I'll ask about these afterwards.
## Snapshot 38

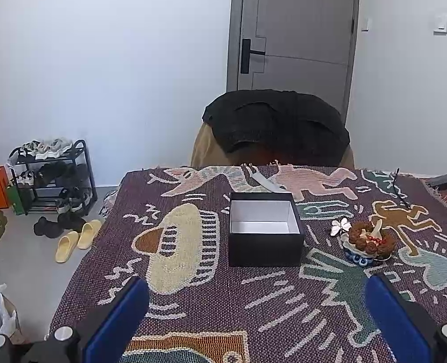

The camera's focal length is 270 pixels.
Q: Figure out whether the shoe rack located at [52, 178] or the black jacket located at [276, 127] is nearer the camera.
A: The black jacket
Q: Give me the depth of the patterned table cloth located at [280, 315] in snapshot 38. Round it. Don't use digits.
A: Thirty centimetres
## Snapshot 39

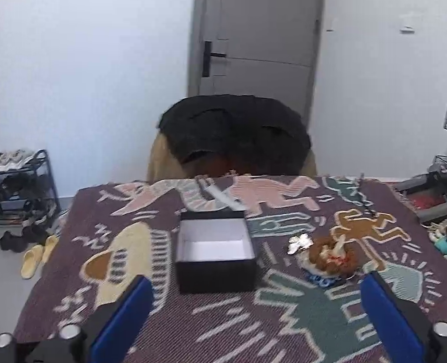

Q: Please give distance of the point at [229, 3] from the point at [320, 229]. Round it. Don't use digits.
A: One hundred fifty-nine centimetres
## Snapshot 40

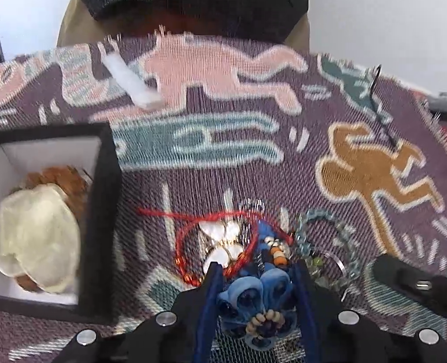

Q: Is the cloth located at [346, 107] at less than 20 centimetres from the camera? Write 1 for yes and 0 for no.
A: 0
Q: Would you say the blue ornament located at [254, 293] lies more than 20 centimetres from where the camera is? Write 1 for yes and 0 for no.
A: 0
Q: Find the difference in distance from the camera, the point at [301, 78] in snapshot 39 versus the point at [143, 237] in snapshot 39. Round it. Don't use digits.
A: One hundred thirty-four centimetres
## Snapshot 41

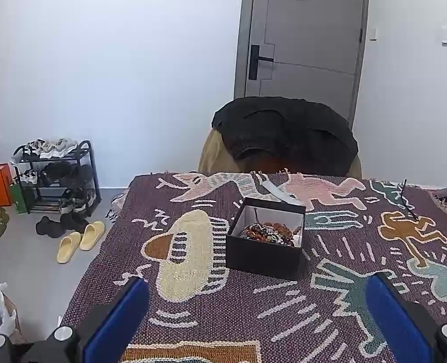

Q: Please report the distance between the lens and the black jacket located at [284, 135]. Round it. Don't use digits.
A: Eighty-two centimetres
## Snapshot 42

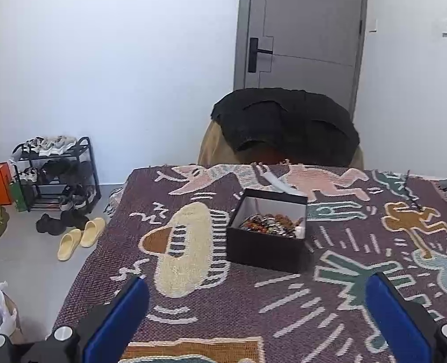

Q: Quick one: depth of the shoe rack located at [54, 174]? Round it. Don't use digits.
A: One hundred sixty-seven centimetres
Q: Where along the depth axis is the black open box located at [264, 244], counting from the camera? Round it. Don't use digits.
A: Thirty-four centimetres
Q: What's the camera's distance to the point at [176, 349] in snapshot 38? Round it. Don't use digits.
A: Twenty-five centimetres
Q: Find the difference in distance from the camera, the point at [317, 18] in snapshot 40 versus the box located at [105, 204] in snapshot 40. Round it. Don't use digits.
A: One hundred thirteen centimetres
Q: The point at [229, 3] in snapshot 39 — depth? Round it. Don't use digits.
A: One hundred forty-seven centimetres
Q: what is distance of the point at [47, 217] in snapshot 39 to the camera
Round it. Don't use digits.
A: One hundred fifty-nine centimetres
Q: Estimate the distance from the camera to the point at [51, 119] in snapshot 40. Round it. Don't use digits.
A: Twenty-four centimetres
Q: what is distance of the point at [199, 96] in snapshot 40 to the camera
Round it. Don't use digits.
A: Twenty-eight centimetres
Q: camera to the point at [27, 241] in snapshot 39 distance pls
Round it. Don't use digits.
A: One hundred forty-three centimetres
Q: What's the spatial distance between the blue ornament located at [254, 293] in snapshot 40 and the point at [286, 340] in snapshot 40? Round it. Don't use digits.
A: Eight centimetres
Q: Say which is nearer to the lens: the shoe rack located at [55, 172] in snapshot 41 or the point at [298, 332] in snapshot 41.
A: The point at [298, 332] in snapshot 41
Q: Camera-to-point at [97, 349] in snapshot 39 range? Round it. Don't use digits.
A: Seven centimetres
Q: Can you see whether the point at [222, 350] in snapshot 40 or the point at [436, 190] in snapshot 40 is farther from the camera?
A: The point at [436, 190] in snapshot 40
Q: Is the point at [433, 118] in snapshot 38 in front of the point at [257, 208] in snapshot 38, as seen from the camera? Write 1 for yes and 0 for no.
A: 0
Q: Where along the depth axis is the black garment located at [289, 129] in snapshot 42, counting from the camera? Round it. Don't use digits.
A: Eighty-one centimetres
